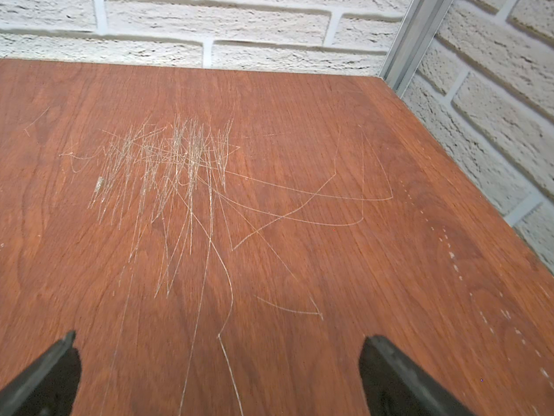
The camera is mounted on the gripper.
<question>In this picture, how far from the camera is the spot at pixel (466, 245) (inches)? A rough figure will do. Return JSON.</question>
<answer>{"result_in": 10}</answer>
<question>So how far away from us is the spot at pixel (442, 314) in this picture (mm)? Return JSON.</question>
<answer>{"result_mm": 218}</answer>
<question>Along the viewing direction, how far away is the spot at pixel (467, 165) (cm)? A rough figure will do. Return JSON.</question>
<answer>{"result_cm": 36}</answer>
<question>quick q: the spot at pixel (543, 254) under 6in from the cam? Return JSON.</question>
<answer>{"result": false}</answer>
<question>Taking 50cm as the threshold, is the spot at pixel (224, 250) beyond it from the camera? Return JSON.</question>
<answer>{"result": false}</answer>
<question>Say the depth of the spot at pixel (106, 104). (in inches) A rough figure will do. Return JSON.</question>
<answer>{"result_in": 11}</answer>
